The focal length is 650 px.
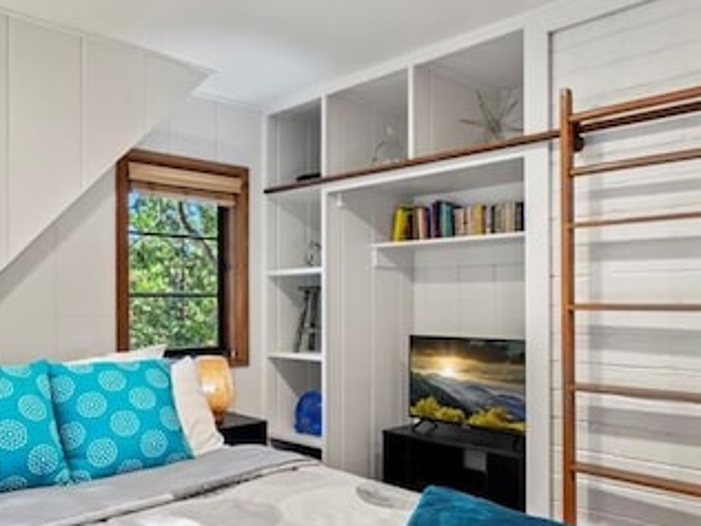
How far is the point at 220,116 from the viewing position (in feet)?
12.5

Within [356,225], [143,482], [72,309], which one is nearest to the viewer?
[143,482]

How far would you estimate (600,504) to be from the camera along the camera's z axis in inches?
96.1

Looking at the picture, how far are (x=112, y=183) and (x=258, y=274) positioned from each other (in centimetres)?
100

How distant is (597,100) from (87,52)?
2064 mm

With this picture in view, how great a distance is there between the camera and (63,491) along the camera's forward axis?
1746 mm

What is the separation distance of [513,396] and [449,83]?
158 centimetres

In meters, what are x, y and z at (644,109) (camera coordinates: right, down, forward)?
(1.05, -0.54, 2.33)

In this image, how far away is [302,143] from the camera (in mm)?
4140

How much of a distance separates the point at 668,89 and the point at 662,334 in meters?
0.89

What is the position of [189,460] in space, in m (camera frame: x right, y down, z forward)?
(-0.53, 0.66, 2.10)

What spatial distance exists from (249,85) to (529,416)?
225cm

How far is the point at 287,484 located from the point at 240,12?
1863 mm

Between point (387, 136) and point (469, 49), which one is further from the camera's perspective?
point (387, 136)

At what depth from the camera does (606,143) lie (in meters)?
2.52

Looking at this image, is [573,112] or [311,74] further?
[311,74]

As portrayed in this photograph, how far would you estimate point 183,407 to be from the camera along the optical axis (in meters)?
2.30

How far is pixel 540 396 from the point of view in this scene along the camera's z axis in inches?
102

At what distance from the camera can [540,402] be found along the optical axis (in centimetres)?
258

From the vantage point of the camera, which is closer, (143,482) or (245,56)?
(143,482)

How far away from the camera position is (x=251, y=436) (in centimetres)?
311

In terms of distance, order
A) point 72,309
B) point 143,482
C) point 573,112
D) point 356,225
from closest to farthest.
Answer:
point 143,482, point 573,112, point 72,309, point 356,225

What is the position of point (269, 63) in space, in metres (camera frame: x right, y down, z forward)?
(-0.39, -0.97, 3.26)
